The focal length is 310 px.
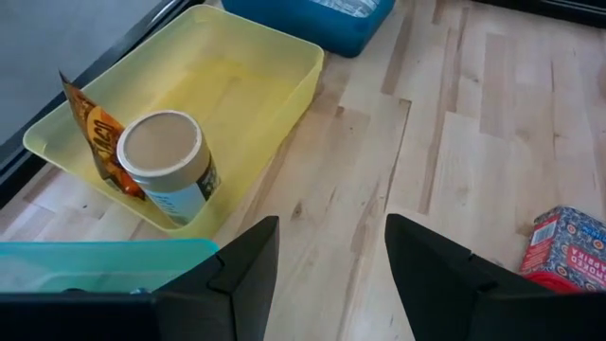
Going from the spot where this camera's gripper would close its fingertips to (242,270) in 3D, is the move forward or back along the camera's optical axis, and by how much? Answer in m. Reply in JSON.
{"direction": "back", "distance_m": 0.043}

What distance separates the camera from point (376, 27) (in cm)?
44.3

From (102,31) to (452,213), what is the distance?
53.3 cm

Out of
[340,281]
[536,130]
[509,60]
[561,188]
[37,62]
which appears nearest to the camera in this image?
[340,281]

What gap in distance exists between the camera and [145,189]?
220 millimetres

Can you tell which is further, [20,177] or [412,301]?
[20,177]

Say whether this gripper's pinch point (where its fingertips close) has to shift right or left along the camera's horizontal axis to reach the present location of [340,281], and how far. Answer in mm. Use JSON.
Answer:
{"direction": "right", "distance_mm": 22}

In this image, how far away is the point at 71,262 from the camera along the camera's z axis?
0.829 ft

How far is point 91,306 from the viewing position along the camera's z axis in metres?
0.04

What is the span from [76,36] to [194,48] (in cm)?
18.7

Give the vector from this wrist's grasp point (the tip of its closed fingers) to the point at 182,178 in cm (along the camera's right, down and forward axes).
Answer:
(-9.6, -1.6, 10.5)

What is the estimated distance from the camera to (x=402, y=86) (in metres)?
0.41

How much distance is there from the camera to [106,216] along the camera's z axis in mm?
304

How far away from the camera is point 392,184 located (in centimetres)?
33.3

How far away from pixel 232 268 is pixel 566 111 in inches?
19.71

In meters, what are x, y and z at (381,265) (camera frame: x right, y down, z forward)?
(0.071, 0.087, 0.288)

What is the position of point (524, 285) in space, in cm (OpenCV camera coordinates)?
(4.3, 2.2, 6.0)

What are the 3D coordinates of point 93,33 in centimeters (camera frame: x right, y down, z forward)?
(-31.2, -20.6, 44.6)

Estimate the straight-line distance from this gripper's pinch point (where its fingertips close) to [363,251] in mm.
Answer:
198

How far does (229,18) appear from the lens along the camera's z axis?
0.38 metres

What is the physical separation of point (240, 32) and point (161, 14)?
0.518 ft

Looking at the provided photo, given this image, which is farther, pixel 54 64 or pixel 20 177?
pixel 54 64

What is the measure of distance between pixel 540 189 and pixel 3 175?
1.844 feet

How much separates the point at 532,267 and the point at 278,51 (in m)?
0.35

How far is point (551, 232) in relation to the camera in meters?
0.27

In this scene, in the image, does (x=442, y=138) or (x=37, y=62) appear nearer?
(x=442, y=138)

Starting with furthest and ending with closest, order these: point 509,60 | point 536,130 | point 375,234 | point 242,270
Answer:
point 509,60 → point 536,130 → point 375,234 → point 242,270
